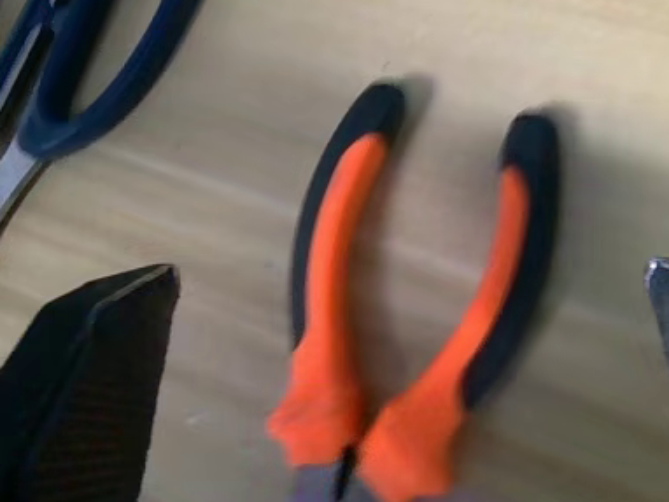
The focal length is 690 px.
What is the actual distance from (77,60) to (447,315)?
0.137 metres

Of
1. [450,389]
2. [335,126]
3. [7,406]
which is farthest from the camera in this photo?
[335,126]

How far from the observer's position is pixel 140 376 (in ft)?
0.282

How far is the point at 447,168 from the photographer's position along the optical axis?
171 millimetres

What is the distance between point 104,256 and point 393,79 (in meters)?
0.096

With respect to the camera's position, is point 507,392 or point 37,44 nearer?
point 507,392

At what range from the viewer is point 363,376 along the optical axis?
0.168 meters

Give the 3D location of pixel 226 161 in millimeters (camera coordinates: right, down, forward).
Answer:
(-30, -25, 192)

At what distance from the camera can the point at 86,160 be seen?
0.209m

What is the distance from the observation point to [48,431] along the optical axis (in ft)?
0.208

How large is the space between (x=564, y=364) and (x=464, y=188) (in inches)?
1.88

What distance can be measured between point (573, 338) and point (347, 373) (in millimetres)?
51

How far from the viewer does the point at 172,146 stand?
0.200 metres

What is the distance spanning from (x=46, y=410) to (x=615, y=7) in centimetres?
15.6

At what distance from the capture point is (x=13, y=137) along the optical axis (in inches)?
8.39

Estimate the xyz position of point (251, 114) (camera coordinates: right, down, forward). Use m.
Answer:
(-0.023, -0.038, 0.193)

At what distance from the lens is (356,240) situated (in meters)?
0.175

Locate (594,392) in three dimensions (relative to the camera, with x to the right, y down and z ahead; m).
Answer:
(0.056, 0.031, 0.149)

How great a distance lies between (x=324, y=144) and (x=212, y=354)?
0.063 metres

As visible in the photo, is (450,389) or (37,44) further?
(37,44)

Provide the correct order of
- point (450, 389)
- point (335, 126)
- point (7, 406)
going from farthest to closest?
point (335, 126), point (450, 389), point (7, 406)

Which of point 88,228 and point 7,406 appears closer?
point 7,406

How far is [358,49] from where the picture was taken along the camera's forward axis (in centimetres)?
18.6
